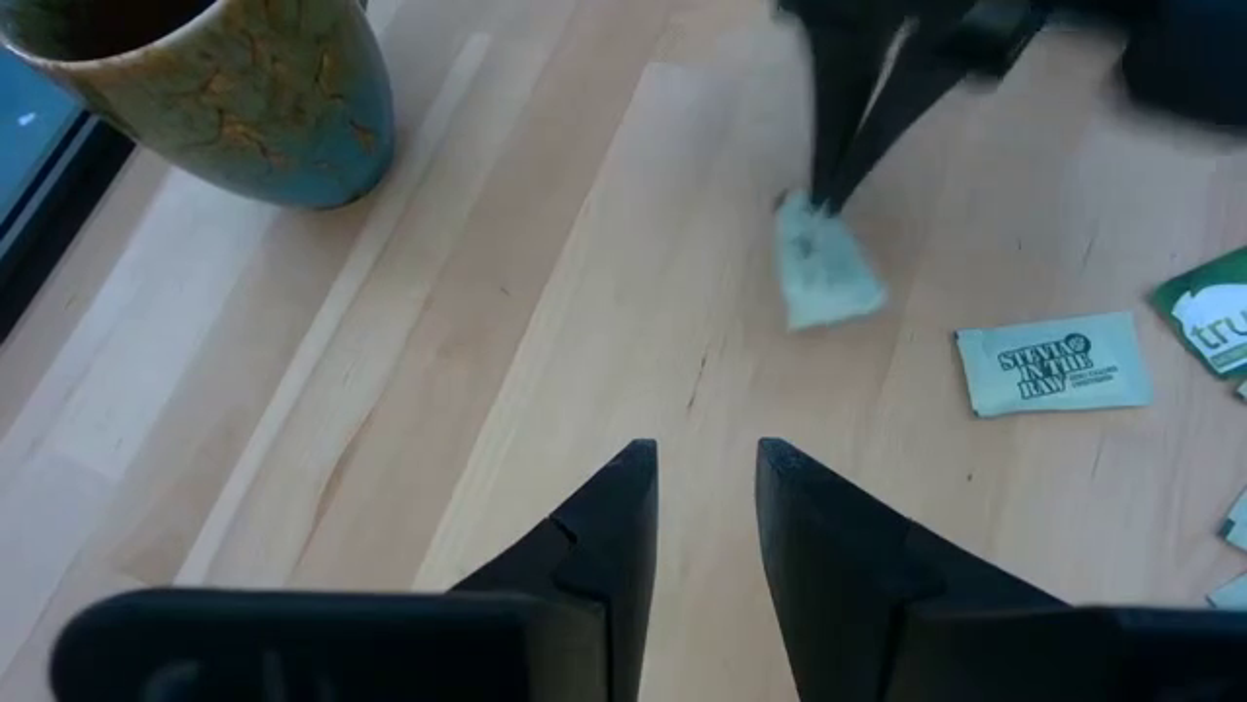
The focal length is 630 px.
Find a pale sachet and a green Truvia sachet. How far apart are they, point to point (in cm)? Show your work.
Pale sachet: at (1062, 363), depth ~ 23.0 cm
Green Truvia sachet: at (1201, 299), depth ~ 23.0 cm
Gap across the image ~ 5.6 cm
Depth gap = 23.0 - 23.0 = 0.0 cm
Distance = sqrt(gap across the image**2 + depth gap**2) = sqrt(5.6**2 + 0.0**2) = 5.6 cm
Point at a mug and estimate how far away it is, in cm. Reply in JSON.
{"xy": [240, 84], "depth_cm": 20.2}
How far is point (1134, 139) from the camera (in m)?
0.25
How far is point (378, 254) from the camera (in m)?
0.28
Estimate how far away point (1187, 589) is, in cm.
20.3
